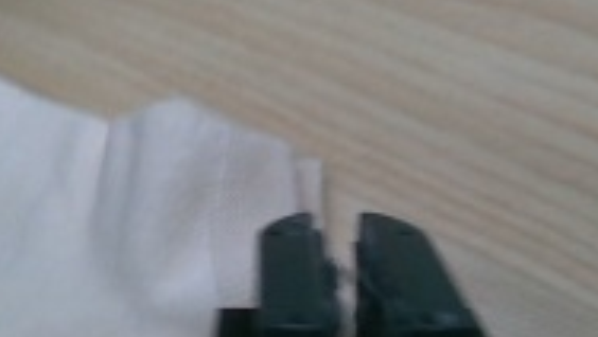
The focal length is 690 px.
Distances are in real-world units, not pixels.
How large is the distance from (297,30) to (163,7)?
43 millimetres

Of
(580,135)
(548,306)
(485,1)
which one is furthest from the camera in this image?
(485,1)

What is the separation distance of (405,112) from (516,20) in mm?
39

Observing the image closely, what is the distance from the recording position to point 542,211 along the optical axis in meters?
0.142

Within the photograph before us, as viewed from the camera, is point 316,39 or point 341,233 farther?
point 316,39

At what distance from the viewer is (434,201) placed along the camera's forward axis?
14.8 cm

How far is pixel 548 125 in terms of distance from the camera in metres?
0.156

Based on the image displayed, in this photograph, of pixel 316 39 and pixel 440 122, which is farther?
pixel 316 39

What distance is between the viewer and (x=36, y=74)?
0.198m

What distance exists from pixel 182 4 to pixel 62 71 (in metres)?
0.040

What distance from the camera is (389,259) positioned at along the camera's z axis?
8.7cm

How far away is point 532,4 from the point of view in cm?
18.0

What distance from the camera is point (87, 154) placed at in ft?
0.517

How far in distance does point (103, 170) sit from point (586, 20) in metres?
0.120

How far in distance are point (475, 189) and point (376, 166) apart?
0.88 inches

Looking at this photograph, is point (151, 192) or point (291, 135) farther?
point (291, 135)

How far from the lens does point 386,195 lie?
15.2 centimetres

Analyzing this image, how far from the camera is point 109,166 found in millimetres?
149

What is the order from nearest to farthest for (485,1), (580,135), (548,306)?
1. (548,306)
2. (580,135)
3. (485,1)

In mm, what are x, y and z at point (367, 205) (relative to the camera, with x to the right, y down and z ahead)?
(15, 8, 151)

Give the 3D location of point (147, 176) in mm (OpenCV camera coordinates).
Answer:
(-30, 2, 136)

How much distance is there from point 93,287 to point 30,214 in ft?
0.102

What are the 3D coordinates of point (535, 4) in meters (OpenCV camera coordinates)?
(0.059, -0.041, 0.180)
